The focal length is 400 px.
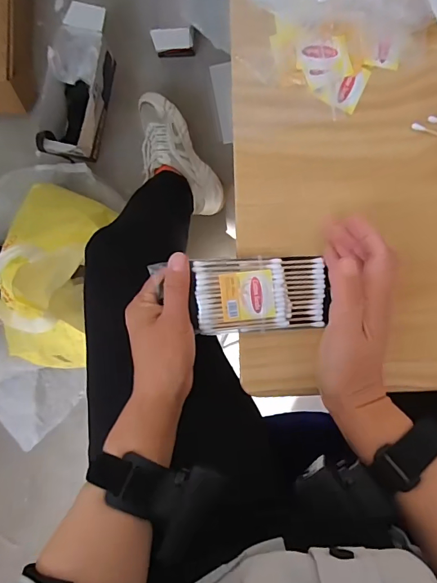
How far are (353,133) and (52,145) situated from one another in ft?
1.965

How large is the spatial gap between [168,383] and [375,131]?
0.871ft

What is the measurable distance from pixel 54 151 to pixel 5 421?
0.554 meters

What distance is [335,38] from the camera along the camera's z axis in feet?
1.091

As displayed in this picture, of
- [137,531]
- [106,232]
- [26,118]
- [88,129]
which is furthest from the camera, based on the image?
[26,118]

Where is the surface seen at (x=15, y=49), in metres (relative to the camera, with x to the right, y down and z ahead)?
(-0.397, -0.473, 0.801)

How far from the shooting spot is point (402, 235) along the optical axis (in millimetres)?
339

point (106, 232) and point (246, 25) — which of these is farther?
point (106, 232)

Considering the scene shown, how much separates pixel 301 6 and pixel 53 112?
640mm

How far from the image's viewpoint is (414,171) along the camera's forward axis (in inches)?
13.31

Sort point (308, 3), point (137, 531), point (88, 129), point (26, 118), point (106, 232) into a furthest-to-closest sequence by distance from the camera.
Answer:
point (26, 118), point (88, 129), point (106, 232), point (308, 3), point (137, 531)

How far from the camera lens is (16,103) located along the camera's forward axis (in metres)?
0.824

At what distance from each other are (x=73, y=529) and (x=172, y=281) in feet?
0.599

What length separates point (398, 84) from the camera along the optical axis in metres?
0.340

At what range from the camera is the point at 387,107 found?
34.1 cm

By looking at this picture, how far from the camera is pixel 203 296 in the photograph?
12.76 inches

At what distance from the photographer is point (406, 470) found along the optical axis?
9.86 inches

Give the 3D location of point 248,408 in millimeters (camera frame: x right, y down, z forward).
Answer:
(31, 122, 418)

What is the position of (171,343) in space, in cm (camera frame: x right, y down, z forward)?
(-3.6, 4.0, 30.9)

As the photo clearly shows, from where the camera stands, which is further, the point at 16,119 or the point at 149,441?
the point at 16,119

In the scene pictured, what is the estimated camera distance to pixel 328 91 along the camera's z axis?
0.339m

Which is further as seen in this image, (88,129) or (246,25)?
(88,129)

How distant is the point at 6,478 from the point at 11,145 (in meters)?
0.816
